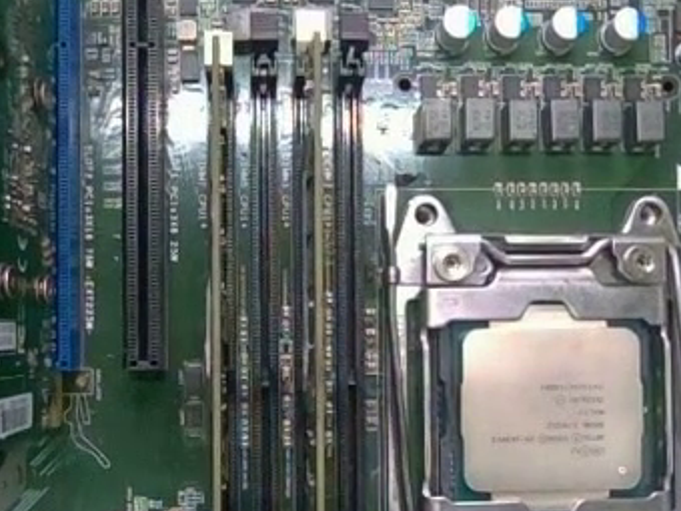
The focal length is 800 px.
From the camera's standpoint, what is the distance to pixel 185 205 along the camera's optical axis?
192 mm

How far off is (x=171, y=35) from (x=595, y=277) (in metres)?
0.118

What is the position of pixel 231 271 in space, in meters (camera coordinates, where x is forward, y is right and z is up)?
(0.190, -0.026, -0.004)

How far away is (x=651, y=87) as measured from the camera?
206mm

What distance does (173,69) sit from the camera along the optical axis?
0.640 ft

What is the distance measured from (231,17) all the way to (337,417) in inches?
3.96

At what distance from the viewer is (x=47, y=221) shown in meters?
0.171

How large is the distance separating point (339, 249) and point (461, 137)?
0.132 feet

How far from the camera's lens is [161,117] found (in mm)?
191

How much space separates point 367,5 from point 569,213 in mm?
71

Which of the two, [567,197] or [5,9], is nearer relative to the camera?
[5,9]

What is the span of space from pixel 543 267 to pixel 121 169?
0.340 feet

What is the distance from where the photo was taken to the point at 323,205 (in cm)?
19.4

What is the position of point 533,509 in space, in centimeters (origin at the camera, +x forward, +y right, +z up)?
(18.5, 4.6, -6.0)

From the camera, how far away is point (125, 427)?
185 millimetres

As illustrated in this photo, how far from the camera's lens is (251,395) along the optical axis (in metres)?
0.187

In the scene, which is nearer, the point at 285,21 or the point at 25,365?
the point at 25,365

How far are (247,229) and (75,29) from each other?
6.3cm

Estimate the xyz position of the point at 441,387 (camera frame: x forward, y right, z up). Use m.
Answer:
(0.189, 0.024, -0.032)

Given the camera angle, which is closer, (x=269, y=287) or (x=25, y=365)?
(x=25, y=365)

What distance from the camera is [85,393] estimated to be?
18.5 centimetres
